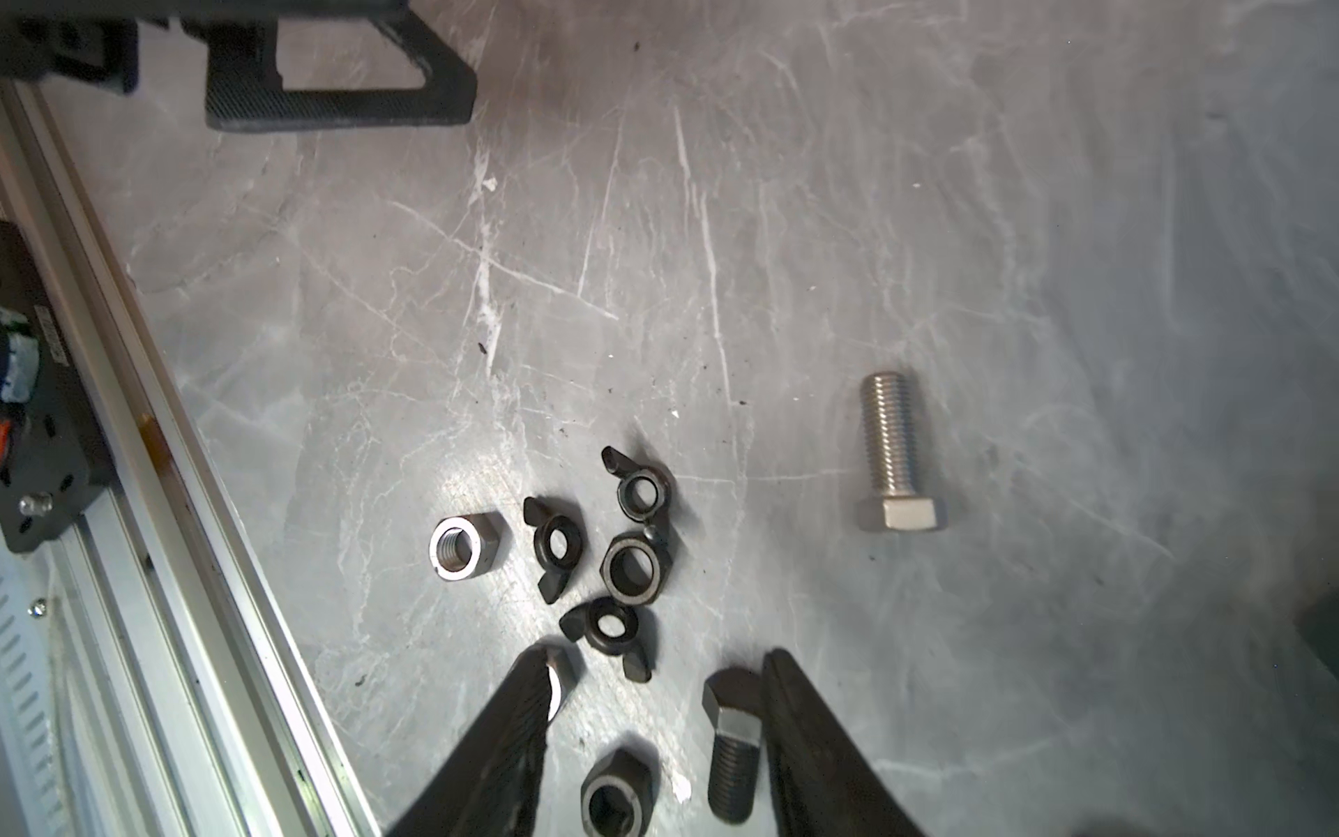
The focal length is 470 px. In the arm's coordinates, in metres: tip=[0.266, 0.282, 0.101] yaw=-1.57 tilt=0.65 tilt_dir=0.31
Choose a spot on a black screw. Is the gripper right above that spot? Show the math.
Black screw: at (731, 754)
Going straight down, the gripper lands at: (703, 583)
Gap right in the picture ≈ 0.010 m
Gap up in the picture ≈ -0.047 m
Picture right, in the arm's axes = (cos(yaw), sin(yaw)) = (cos(-1.57), sin(-1.57)) = (0.001, -1.000)
Picture up, in the arm's axes = (-sin(yaw), cos(yaw)) = (1.000, 0.001)
Move = gap right * picture right + gap up * picture up = 0.010 * (0.001, -1.000) + (-0.047) * (1.000, 0.001) = (-0.047, -0.010) m
Target = tip + move = (0.266, 0.282) + (-0.047, -0.010) = (0.219, 0.272) m
Length of the move = sqrt((-0.047)^2 + (-0.010)^2) = 0.048 m
Lined up (within 0.02 m)? 0.048 >= 0.02, so no
